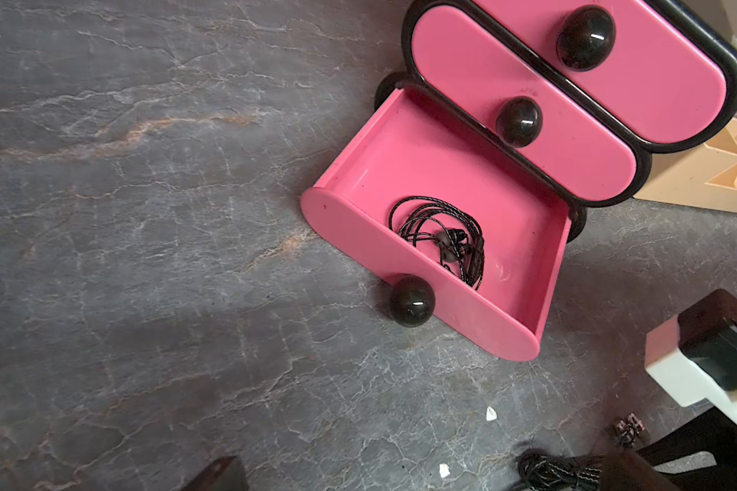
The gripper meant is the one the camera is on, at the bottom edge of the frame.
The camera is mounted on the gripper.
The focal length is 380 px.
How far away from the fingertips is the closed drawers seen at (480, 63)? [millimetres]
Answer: I estimate 234 millimetres.
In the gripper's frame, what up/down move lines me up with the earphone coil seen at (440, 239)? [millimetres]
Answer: It's 28 millimetres down.
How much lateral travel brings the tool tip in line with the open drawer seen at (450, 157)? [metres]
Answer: Close to 0.022 metres right.
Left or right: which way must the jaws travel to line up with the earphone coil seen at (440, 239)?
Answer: The answer is right.
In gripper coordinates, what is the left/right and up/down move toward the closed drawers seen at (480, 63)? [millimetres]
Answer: You'd move 37 millimetres right and 83 millimetres up.
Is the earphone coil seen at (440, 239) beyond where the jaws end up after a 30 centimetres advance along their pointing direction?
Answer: No.
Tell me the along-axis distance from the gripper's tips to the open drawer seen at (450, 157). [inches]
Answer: I'd say 10.5 inches.
